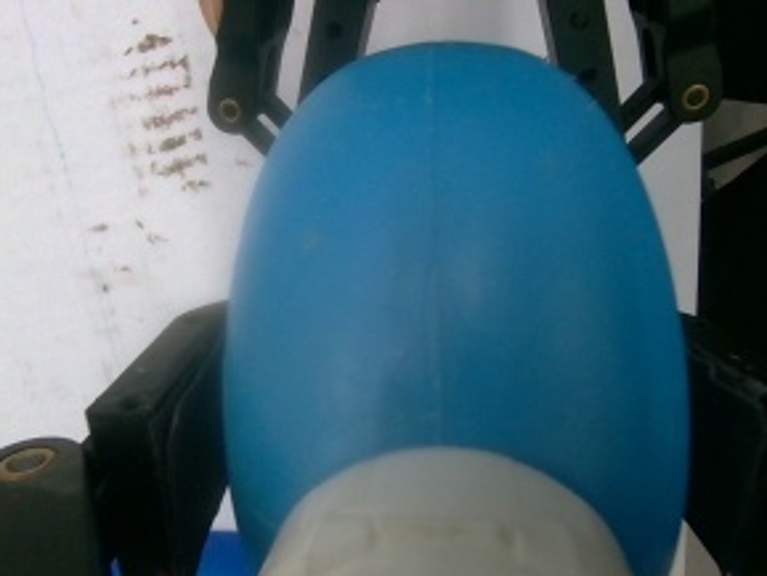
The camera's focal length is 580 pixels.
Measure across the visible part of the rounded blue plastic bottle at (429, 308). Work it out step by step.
Actual size ≈ 5.7 cm
Opposite edges: (234, 289), (681, 334)
Size in pixels = √((681 - 234)² + (334 - 289)²) = 449 px
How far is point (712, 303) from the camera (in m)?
0.408
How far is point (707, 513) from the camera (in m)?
0.082
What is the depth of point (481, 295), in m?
0.066
